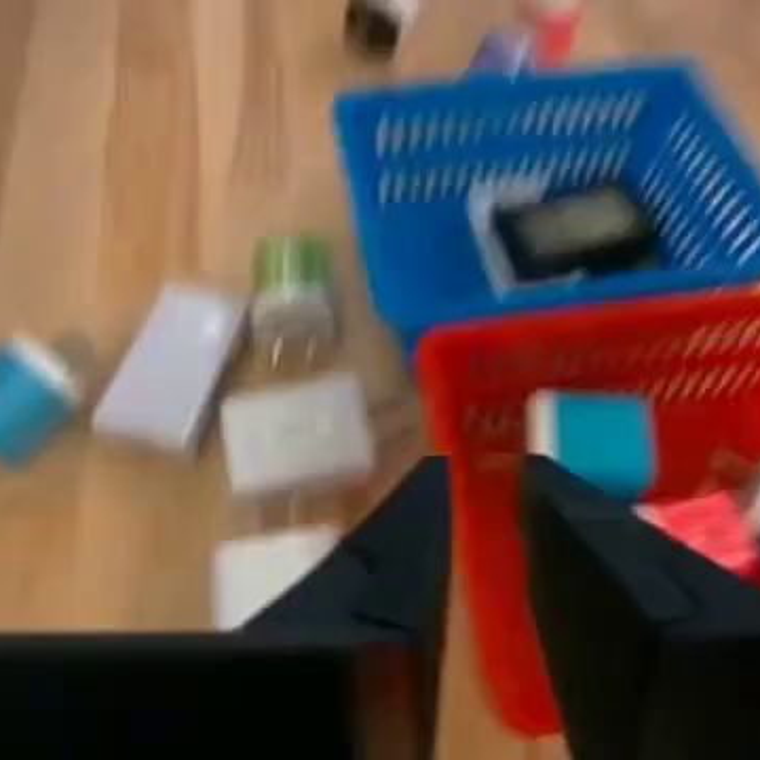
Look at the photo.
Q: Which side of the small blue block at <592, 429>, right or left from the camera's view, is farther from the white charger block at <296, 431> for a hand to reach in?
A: Right
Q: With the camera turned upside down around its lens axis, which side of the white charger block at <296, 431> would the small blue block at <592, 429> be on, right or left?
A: Left
